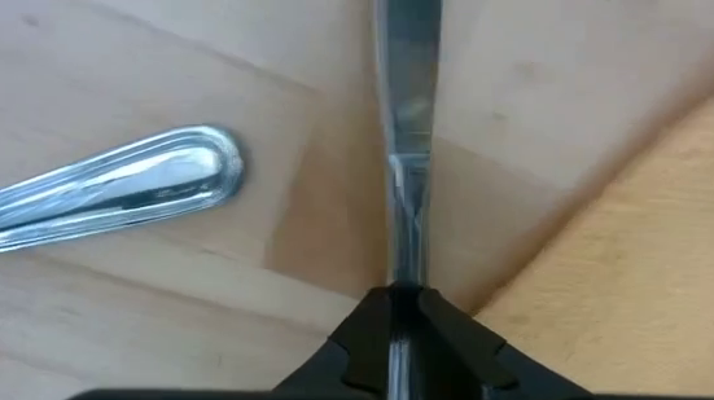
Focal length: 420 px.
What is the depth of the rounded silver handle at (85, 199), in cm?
9.8
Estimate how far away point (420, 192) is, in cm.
10.4
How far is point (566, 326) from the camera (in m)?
0.118
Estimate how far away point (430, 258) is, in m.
0.112
